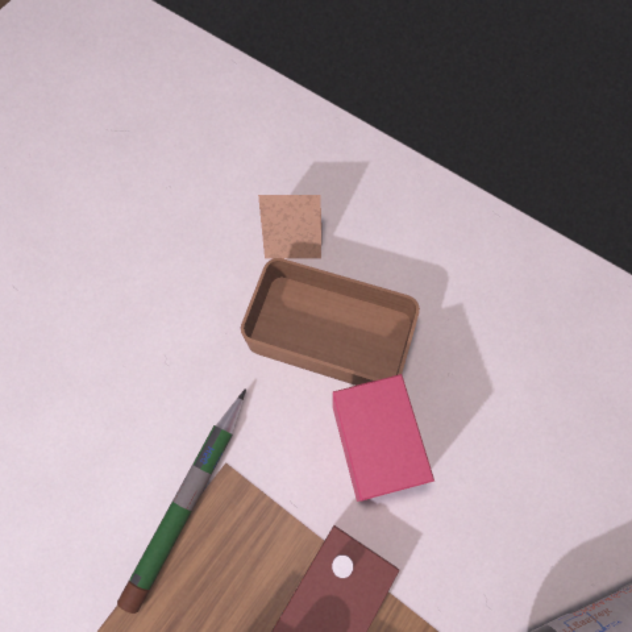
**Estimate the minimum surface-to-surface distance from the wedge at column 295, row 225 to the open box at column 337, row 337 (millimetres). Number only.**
13

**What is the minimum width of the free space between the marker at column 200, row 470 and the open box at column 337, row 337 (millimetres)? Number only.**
26

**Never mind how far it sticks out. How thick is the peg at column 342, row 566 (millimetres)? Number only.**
11

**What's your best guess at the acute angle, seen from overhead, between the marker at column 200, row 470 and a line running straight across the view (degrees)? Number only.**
64

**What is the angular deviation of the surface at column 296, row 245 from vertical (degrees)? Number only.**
30

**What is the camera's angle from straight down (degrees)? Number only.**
19

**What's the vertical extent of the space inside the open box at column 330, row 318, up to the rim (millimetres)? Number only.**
28

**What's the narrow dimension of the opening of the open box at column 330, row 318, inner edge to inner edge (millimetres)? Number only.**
56

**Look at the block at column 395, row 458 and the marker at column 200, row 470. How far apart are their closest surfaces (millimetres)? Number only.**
57

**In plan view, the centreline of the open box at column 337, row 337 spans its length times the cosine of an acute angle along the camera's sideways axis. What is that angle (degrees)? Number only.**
18

